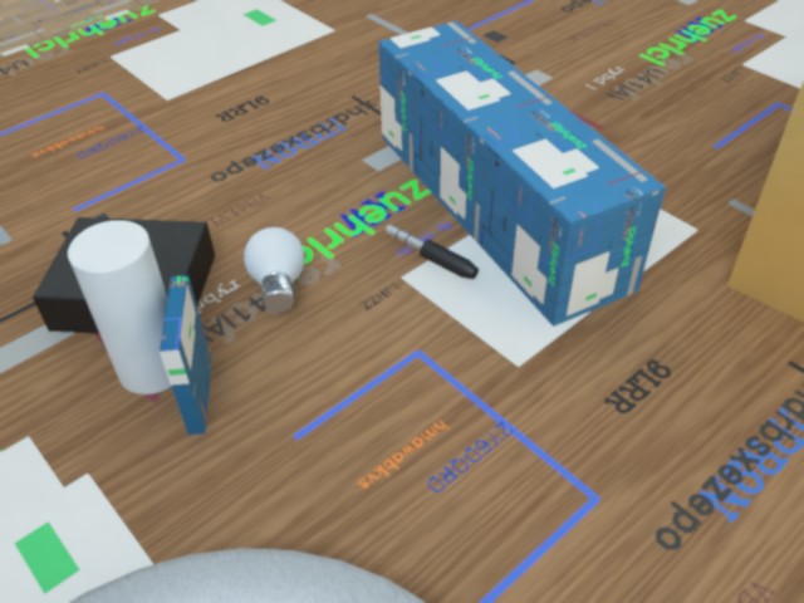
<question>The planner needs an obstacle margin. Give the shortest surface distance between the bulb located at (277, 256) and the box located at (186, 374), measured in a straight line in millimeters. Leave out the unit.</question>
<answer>38</answer>
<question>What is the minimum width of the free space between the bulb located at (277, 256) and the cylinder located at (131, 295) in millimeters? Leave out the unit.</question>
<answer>48</answer>
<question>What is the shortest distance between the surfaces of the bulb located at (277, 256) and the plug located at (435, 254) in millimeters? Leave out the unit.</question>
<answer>57</answer>
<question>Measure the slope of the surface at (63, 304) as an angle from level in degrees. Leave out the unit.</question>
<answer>89</answer>
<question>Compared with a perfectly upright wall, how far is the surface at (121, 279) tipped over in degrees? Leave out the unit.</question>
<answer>0</answer>
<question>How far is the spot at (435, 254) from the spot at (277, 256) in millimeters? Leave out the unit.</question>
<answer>95</answer>
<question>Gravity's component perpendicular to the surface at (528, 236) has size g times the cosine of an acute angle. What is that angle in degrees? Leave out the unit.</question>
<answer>90</answer>
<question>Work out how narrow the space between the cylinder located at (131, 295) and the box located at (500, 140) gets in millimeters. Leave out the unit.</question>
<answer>188</answer>
